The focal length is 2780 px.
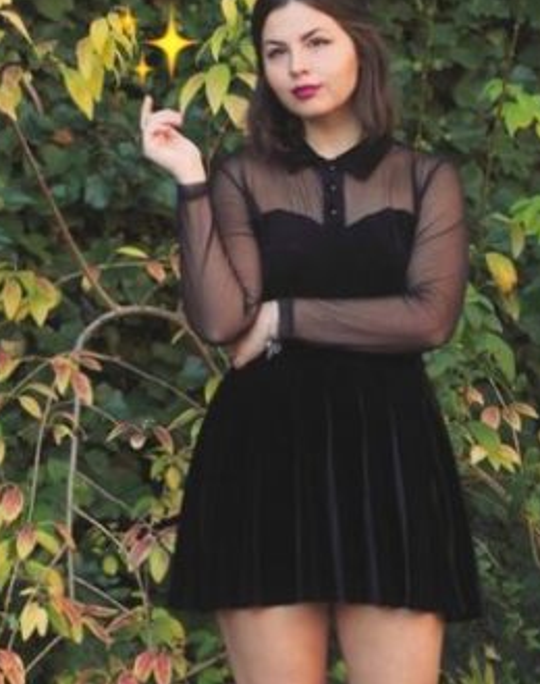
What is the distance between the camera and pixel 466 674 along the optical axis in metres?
5.51

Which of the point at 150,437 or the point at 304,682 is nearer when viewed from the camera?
the point at 304,682

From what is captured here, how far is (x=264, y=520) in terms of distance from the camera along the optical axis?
4.60 m

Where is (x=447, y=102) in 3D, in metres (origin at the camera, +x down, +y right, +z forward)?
(-0.66, 0.49, 7.66)

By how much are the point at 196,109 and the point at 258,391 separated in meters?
2.03

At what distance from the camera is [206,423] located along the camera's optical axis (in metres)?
4.76

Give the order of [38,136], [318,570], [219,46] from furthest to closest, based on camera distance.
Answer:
[38,136], [219,46], [318,570]

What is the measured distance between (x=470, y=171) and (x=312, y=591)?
119 inches

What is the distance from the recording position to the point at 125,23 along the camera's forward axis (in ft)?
17.7

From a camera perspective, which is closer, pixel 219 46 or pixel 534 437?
pixel 219 46

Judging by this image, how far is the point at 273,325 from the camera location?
4572 mm

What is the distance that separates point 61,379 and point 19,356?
565 mm

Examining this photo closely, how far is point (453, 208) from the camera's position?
15.3ft

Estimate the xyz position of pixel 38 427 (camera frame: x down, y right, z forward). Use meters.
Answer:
(0.18, -0.49, 5.83)

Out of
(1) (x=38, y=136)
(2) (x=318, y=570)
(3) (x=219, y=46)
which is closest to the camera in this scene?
(2) (x=318, y=570)

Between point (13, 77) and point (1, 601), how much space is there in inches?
56.2

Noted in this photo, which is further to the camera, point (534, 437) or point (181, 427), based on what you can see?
point (534, 437)

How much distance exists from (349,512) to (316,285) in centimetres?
38

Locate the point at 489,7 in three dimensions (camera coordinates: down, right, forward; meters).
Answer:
(-0.92, 0.60, 7.61)

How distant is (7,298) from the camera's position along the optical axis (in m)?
5.53

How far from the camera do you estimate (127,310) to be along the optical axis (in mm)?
5471

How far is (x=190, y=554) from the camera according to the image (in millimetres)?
4685

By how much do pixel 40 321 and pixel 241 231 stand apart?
1.01m
